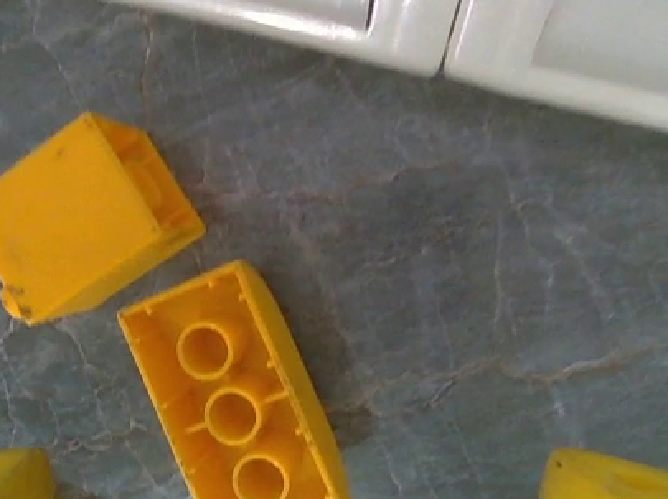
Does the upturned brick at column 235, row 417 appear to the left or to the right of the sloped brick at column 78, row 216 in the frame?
right
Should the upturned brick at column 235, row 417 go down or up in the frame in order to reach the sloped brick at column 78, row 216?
up
